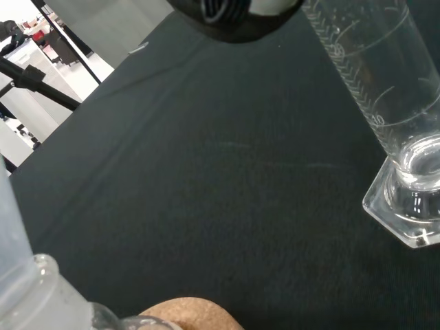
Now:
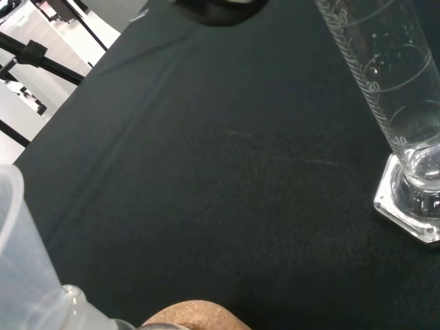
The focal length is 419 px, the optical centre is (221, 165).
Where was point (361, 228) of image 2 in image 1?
[366, 227]
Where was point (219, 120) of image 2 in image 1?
[215, 133]
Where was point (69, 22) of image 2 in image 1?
[70, 65]
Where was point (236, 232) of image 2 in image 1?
[230, 238]
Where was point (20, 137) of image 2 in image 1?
[12, 166]
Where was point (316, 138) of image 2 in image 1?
[316, 144]
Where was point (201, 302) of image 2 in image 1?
[190, 299]
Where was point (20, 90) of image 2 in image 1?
[17, 128]
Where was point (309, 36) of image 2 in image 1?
[308, 54]
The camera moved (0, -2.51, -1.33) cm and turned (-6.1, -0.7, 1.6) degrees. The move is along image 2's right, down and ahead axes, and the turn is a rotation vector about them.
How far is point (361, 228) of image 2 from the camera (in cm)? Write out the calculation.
In image 1: (366, 227)
Lens distortion: small
Without the rotation = (366, 227) rotated by (6.1, 0.7, -1.6) degrees = (371, 178)
Disparity in y = 178 - 228 = -50 px
Pixels from centre = 178 - 165 = 13 px
Depth = (focal length * move down - pixels from centre * move ahead) / disparity = (419 * (-2.51) - 13 * (-1.33)) / (-50) = (-1051.69 - (-17.29)) / (-50) = -1034.4 / (-50) = 20.7 cm
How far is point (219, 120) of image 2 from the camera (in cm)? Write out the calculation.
In image 1: (215, 133)
Lens distortion: small
Without the rotation = (215, 133) rotated by (6.1, 0.7, -1.6) degrees = (219, 88)
Disparity in y = 88 - 120 = -32 px
Pixels from centre = 88 - 165 = -77 px
Depth = (focal length * move down - pixels from centre * move ahead) / disparity = (419 * (-2.51) - (-77) * (-1.33)) / (-32) = (-1051.69 - 102.41) / (-32) = -1154.1 / (-32) = 36.1 cm
